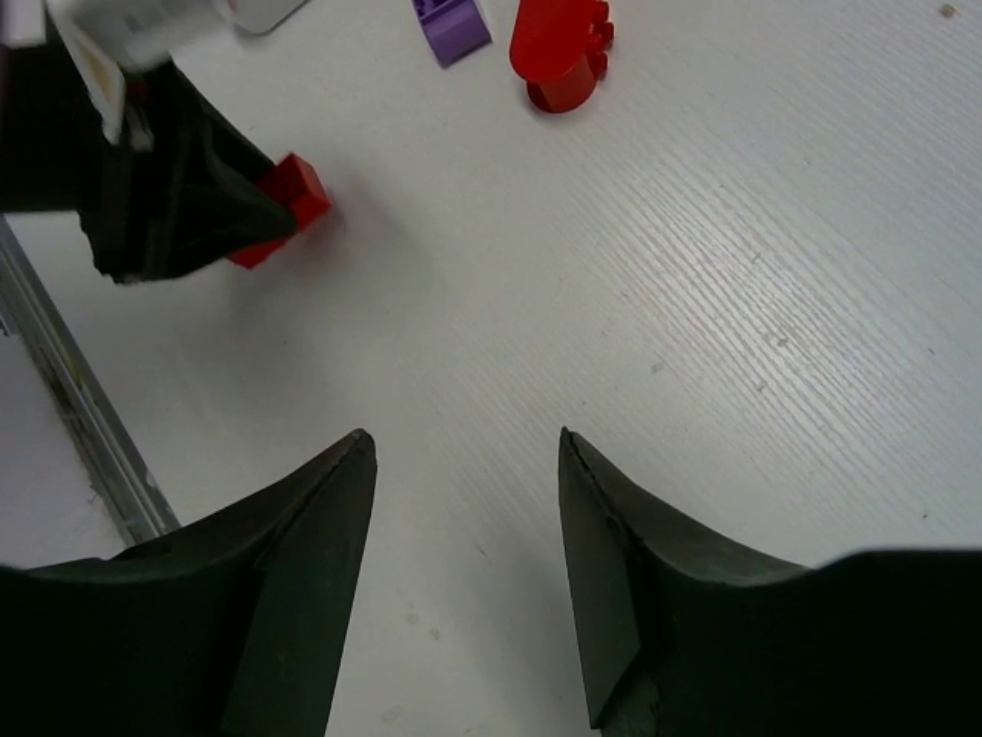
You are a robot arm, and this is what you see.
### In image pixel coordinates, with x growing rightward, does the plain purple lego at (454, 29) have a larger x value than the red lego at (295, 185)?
yes

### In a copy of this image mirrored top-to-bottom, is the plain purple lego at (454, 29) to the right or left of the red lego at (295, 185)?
right

